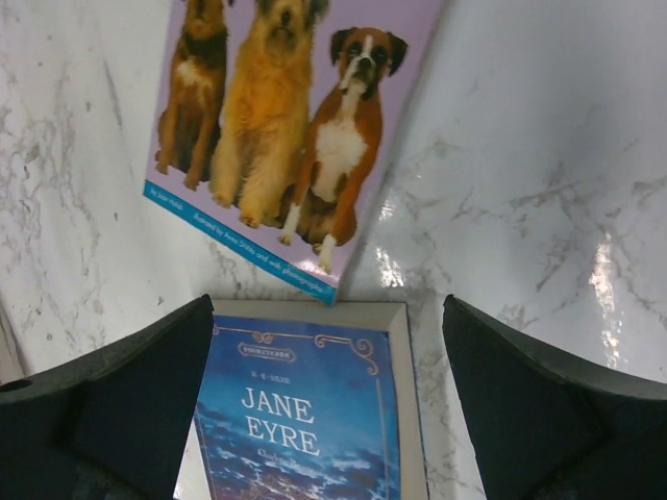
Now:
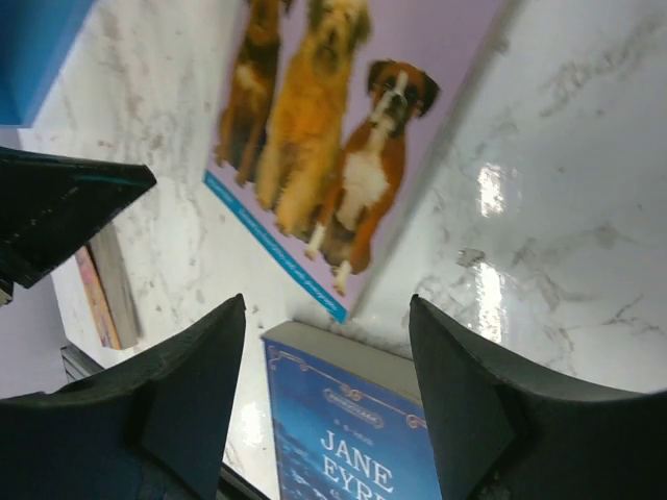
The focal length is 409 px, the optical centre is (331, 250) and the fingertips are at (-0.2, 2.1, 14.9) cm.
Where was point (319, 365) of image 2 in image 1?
[230, 322]
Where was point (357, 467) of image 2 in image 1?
[279, 412]
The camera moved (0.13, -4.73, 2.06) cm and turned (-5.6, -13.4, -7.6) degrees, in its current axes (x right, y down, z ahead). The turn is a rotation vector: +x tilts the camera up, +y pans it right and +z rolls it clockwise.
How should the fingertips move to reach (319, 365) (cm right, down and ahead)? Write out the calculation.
In image 1: (230, 322)
Lens distortion: small
Without the rotation = (230, 322) rotated by (5.6, 13.4, 7.6) degrees = (322, 273)
Disparity in y = 273 − 365 = -92 px
Pixels from centre = 273 − 250 = 23 px
Depth = (focal length × move down − pixels from centre × move ahead) ÷ disparity = (409 × (-4.73) − 23 × 2.06) ÷ (-92) = (-1934.57 − 47.38) ÷ (-92) = -1981.95 ÷ (-92) = 21.5 cm
Right of the camera = (x − centre x) × depth ÷ focal length = (319 − 331) × 21.5 ÷ 409 = -0.6 cm
Down from the camera = (y − centre y) × depth ÷ focal length = (365 − 250) × 21.5 ÷ 409 = 6.0 cm
From the fingertips = (right, down, depth) − fingertips = (-0.6, 6.0, 21.5) − (-0.2, 2.1, 14.9) = (-0.4, 3.9, 6.6) cm
Would the fingertips close on that exact spot? no
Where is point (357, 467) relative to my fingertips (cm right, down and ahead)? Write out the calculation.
In image 1: (279, 412)
Lens distortion: small
Without the rotation = (279, 412) rotated by (5.6, 13.4, 7.6) degrees = (357, 365)
Disparity in y = 365 − 467 = -102 px
Pixels from centre = 365 − 250 = 115 px
Depth = (focal length × move down − pixels from centre × move ahead) ÷ disparity = (409 × (-4.73) − 115 × 2.06) ÷ (-102) = (-1934.57 − 236.9) ÷ (-102) = -2171.47 ÷ (-102) = 21.3 cm
Right of the camera = (x − centre x) × depth ÷ focal length = (357 − 331) × 21.3 ÷ 409 = 1.4 cm
Down from the camera = (y − centre y) × depth ÷ focal length = (467 − 250) × 21.3 ÷ 409 = 11.3 cm
From the fingertips = (right, down, depth) − fingertips = (1.4, 11.3, 21.3) − (-0.2, 2.1, 14.9) = (1.6, 9.2, 6.4) cm
Would the fingertips close on that exact spot? no
